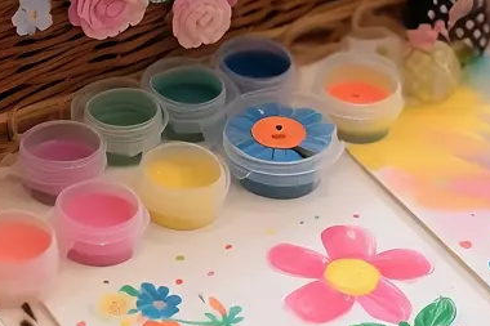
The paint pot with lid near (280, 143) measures 7 cm across.
